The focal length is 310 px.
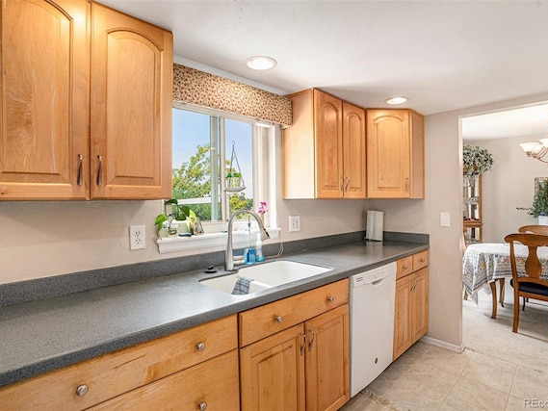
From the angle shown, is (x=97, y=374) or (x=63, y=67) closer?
(x=97, y=374)

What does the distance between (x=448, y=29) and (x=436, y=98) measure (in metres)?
1.05

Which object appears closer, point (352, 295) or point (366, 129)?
point (352, 295)

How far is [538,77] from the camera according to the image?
1943 mm

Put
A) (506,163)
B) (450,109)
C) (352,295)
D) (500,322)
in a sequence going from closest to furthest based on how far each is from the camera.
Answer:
(352,295), (450,109), (500,322), (506,163)

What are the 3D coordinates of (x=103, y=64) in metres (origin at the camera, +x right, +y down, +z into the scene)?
(-0.67, -0.56, 1.22)

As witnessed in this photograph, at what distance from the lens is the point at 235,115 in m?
2.02

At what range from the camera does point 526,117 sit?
353 cm

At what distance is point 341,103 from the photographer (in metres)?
2.34

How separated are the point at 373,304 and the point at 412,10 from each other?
1.60 metres

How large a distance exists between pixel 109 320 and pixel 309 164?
1.51 metres

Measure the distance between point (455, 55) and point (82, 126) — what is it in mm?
1820

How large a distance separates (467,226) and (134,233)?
5.17 meters

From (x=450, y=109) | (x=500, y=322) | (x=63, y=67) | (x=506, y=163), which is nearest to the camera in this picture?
(x=63, y=67)

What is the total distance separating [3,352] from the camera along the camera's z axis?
0.86m

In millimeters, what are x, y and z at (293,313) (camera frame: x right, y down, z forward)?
(93, 517, 1482)

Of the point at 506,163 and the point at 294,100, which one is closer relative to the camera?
the point at 294,100

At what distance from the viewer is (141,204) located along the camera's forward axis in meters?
1.61

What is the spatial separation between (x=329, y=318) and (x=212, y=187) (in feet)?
3.56

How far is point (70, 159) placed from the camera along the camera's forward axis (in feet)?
3.76

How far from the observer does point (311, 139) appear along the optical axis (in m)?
2.14

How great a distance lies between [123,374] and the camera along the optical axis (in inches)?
38.1

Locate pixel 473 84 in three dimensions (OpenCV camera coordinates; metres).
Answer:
(1.33, -0.81, 2.05)
